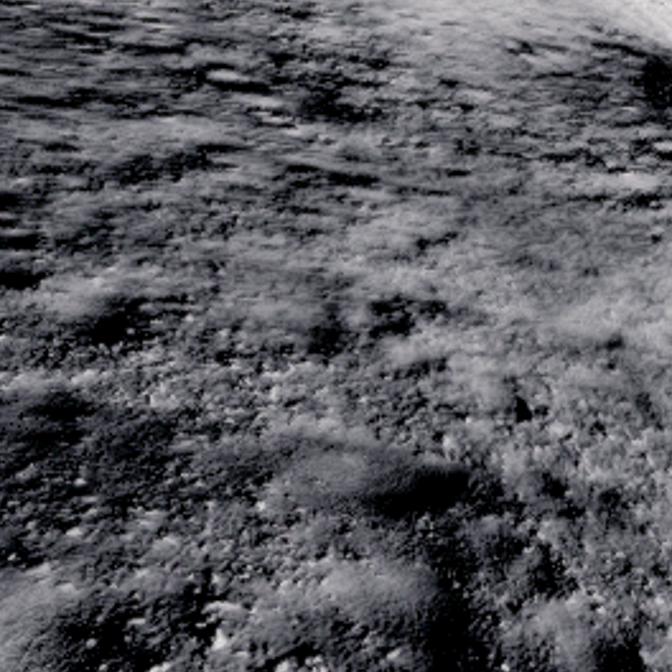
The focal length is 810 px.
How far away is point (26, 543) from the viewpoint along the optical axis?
4411mm

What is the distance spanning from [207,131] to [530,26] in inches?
901

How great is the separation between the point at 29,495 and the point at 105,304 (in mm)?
3038

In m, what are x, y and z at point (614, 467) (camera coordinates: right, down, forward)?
(2.82, 1.31, 7.95)

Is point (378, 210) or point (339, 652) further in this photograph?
point (378, 210)

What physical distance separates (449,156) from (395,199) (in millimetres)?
4207

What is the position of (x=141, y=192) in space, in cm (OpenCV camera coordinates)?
(-239, -182, 1052)

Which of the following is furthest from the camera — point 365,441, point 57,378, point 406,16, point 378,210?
point 406,16

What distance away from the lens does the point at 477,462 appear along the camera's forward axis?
7.18 m

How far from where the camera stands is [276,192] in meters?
12.2

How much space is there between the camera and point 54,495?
4.91 metres

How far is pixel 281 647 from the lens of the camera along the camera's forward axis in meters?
4.26

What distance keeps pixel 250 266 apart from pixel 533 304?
4.30m

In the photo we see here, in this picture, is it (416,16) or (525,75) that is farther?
(416,16)

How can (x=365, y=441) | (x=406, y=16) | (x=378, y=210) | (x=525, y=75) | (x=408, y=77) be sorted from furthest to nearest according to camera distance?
1. (x=406, y=16)
2. (x=525, y=75)
3. (x=408, y=77)
4. (x=378, y=210)
5. (x=365, y=441)

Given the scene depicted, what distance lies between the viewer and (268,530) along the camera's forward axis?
5.20m

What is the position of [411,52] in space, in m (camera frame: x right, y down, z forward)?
(2.36, -8.61, 24.47)

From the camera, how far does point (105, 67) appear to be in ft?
50.7

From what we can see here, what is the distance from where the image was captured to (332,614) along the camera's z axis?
4.64 meters

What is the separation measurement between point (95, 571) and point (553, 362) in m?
6.82

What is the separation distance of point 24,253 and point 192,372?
7.51ft

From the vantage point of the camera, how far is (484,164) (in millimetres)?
17531
